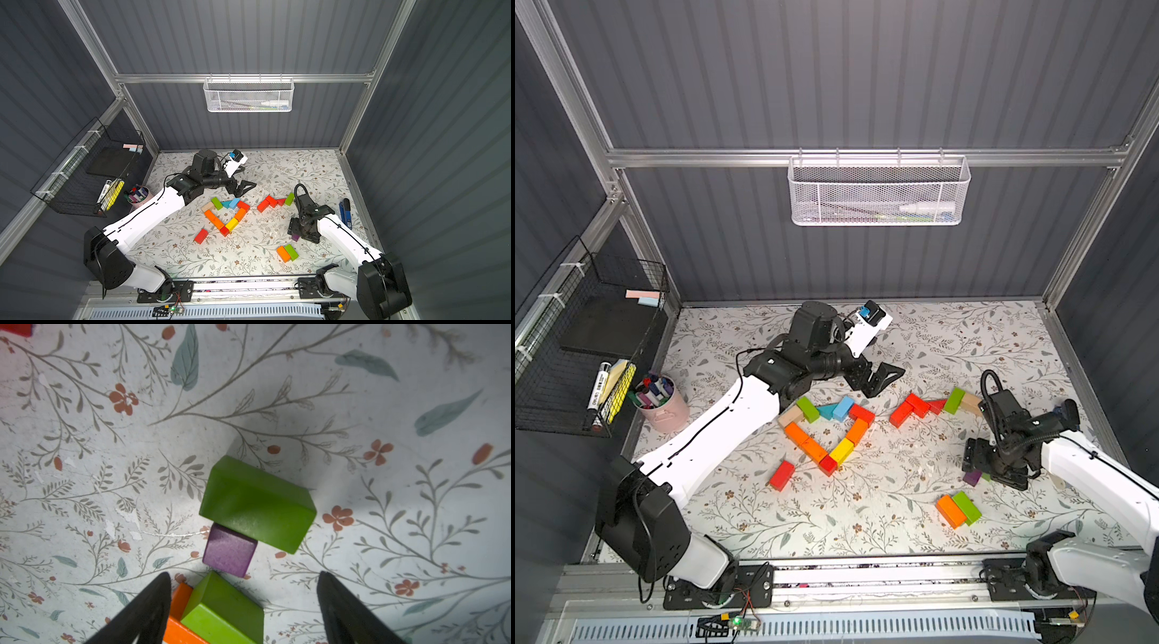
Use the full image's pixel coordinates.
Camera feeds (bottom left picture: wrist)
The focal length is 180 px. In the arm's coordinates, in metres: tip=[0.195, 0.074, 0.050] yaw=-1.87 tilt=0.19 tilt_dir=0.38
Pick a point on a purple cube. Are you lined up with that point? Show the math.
Purple cube: at (227, 558)
Where the gripper would land: (251, 560)
Error right in the picture ≈ -0.016 m
Error up in the picture ≈ -0.001 m
Picture right, in the arm's axes = (cos(yaw), sin(yaw)) = (cos(-1.87), sin(-1.87)) = (-0.295, -0.956)
Picture up, in the arm's axes = (-sin(yaw), cos(yaw)) = (0.956, -0.295)
Move = error right × picture right + error up × picture up = -0.016 × (-0.295, -0.956) + (-0.001) × (0.956, -0.295) = (0.004, 0.016) m
Target = tip + move = (0.195, 0.074) + (0.004, 0.016) = (0.199, 0.090) m
Length of the move = √(0.004² + 0.016²) = 0.016 m
Lined up (within 0.02 m)? 0.016 < 0.02, so yes
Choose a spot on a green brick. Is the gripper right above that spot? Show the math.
Green brick: at (257, 504)
Where the gripper would land: (251, 560)
Error right in the picture ≈ 0.002 m
Error up in the picture ≈ 0.036 m
Picture right, in the arm's axes = (cos(yaw), sin(yaw)) = (cos(-1.87), sin(-1.87)) = (-0.295, -0.956)
Picture up, in the arm's axes = (-sin(yaw), cos(yaw)) = (0.956, -0.295)
Move = error right × picture right + error up × picture up = 0.002 × (-0.295, -0.956) + 0.036 × (0.956, -0.295) = (0.034, -0.013) m
Target = tip + move = (0.195, 0.074) + (0.034, -0.013) = (0.229, 0.061) m
Length of the move = √(0.034² + (-0.013)²) = 0.036 m
Lined up (within 0.02 m)? 0.036 ≥ 0.02, so no
